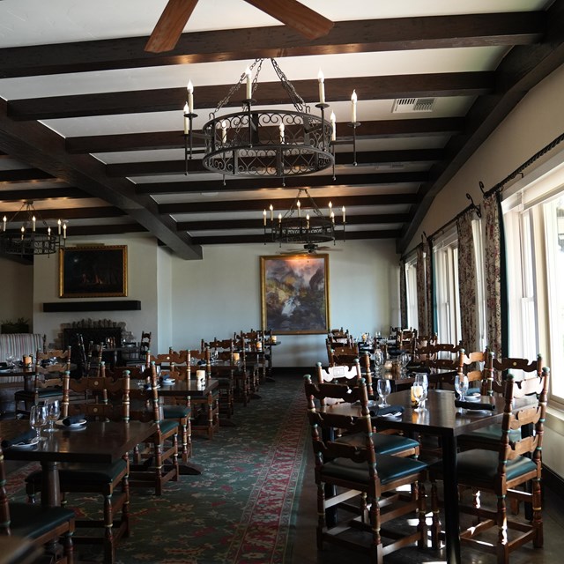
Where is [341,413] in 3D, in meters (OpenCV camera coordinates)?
(0.38, 0.85, 3.77)

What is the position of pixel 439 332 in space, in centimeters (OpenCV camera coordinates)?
(270, 87, 999)

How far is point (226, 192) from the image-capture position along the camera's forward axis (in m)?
9.93

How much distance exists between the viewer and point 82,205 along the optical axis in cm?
1112

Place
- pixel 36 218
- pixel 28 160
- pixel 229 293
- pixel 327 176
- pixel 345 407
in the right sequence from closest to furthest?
pixel 345 407, pixel 28 160, pixel 327 176, pixel 36 218, pixel 229 293

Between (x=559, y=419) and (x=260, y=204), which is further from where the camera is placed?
(x=260, y=204)

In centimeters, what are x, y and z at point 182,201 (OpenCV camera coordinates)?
(-183, -149, 1077)

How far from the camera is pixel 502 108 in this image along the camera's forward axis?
5598 mm

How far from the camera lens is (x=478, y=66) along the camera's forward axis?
5.38 meters

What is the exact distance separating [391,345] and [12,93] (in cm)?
760

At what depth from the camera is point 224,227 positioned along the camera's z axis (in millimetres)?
12383

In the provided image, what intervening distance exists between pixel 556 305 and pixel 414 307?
789cm

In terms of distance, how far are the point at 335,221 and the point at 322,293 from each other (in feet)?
7.58

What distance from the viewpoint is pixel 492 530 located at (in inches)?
148

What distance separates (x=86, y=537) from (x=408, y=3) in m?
4.11

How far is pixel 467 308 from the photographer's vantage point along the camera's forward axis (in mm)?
7359

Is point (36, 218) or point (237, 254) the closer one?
point (36, 218)

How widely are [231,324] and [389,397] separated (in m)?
10.1

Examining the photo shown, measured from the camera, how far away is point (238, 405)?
9062mm

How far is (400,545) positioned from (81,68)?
414 centimetres

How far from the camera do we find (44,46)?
4543mm

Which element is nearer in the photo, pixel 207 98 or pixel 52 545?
pixel 52 545

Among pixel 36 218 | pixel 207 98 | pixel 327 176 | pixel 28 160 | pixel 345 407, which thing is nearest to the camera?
pixel 345 407
